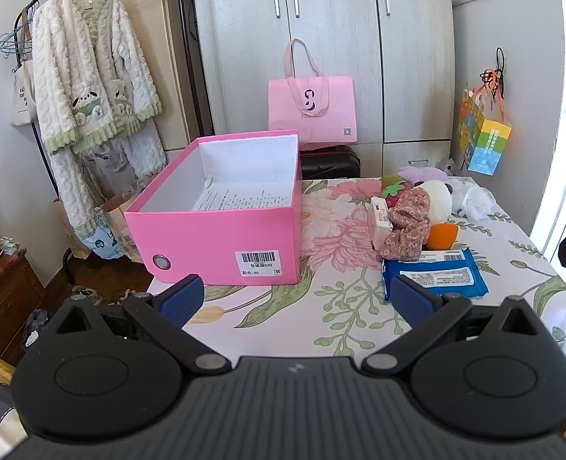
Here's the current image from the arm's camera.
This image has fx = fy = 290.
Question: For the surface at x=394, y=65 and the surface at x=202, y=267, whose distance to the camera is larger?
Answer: the surface at x=394, y=65

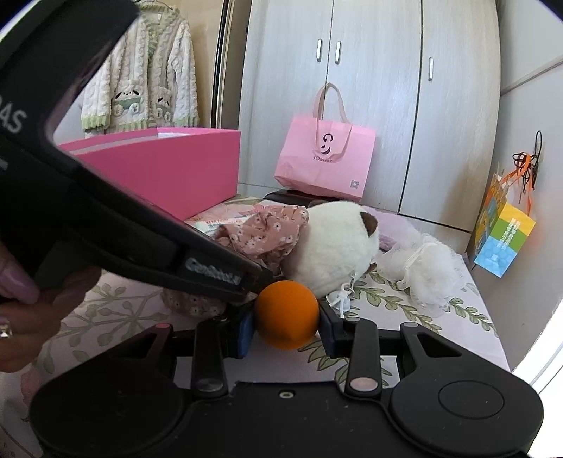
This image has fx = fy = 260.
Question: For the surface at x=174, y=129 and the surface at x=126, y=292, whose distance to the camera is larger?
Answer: the surface at x=174, y=129

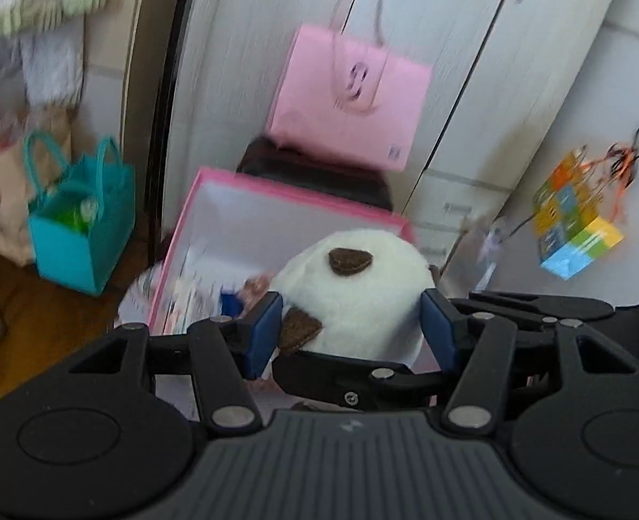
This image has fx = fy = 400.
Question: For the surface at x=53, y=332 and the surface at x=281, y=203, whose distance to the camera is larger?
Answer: the surface at x=53, y=332

